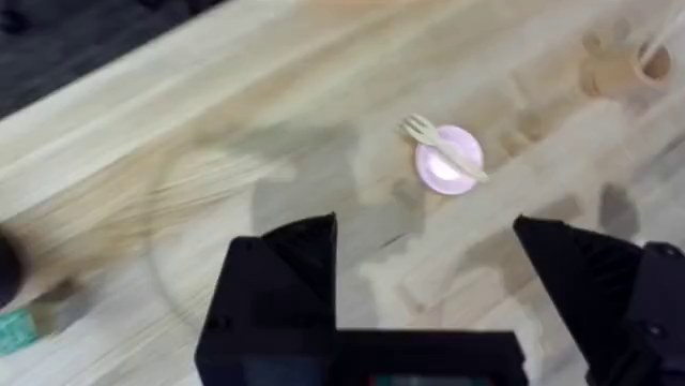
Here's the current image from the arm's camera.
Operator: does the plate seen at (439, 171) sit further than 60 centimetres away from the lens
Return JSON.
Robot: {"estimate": false}
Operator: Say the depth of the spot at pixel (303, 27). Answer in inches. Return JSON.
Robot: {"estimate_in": 17.2}
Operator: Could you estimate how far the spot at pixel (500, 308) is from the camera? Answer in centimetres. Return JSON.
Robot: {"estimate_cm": 46.8}
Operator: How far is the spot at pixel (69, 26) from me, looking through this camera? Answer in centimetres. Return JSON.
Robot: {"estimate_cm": 118.6}
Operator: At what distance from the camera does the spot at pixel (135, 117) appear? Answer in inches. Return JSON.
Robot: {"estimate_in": 16.1}
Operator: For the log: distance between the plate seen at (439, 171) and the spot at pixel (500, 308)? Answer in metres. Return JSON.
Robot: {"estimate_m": 0.181}
